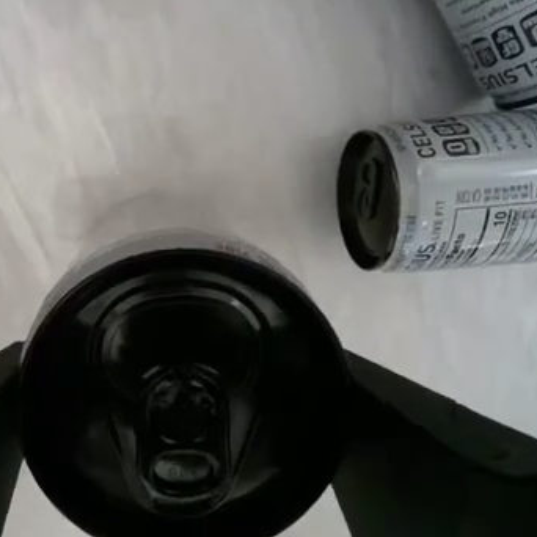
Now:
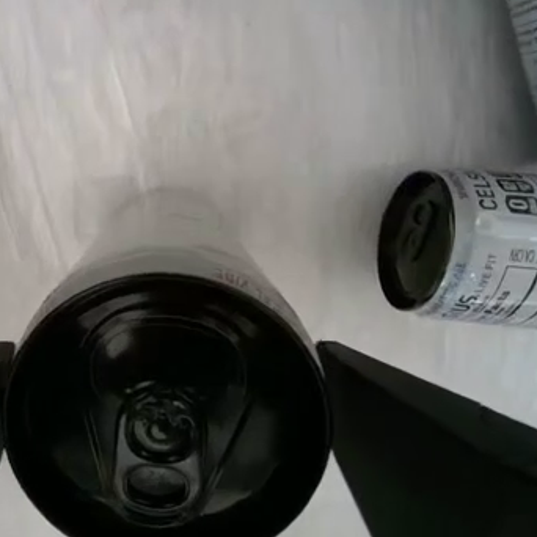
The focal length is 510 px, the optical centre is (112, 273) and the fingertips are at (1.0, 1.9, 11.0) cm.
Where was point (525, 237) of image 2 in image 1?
[468, 178]
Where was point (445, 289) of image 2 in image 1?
[402, 243]
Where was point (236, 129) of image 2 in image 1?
[179, 126]
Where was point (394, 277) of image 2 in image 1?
[357, 237]
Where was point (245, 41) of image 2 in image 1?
[169, 39]
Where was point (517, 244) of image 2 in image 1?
[461, 186]
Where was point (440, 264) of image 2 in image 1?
[393, 219]
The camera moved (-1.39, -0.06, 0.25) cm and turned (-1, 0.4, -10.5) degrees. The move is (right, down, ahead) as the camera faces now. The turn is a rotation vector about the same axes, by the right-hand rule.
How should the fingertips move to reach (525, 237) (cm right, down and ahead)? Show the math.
Match in image 1: (468, 178)
Lens distortion: small
Corrected for the turn = (468, 178) rotated by (1, -0.4, 10.5) degrees = (476, 235)
Parallax in x = 476 - 525 = -49 px
Pixels from centre = 476 - 112 = 364 px
Depth = (focal length × move right - pixels from centre × move ahead) / parallax = (510 × (-1.39) - 364 × 0.25) / (-49) = (-708.9 - 91) / (-49) = -799.9 / (-49) = 16.3 cm
Right of the camera ≈ 13.4 cm
Down from the camera ≈ -1.2 cm
Offset = (right, down, depth) - fingertips = (13.4, -1.2, 16.3) - (1.0, 1.9, 11.0) = (12.4, -3.1, 5.3) cm
Would closing now pinch that exact spot? no
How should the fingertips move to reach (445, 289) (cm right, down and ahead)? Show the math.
Match in image 1: (402, 243)
Lens distortion: small
Corrected for the turn = (402, 243) rotated by (1, -0.4, 10.5) degrees = (399, 287)
Parallax in x = 399 - 445 = -46 px
Pixels from centre = 399 - 112 = 287 px
Depth = (focal length × move right - pixels from centre × move ahead) / parallax = (510 × (-1.39) - 287 × 0.25) / (-46) = (-708.9 - 71.75) / (-46) = -780.65 / (-46) = 17.0 cm
Right of the camera = (x - centre x) × depth / focal length = (445 - 112) × 17.0 / 510 = 11.1 cm
Down from the camera = (y - centre y) × depth / focal length = (289 - 273) × 17.0 / 510 = 0.5 cm
Offset = (right, down, depth) - fingertips = (11.1, 0.5, 17.0) - (1.0, 1.9, 11.0) = (10.1, -1.4, 6.0) cm
Would closing now pinch that exact spot? no
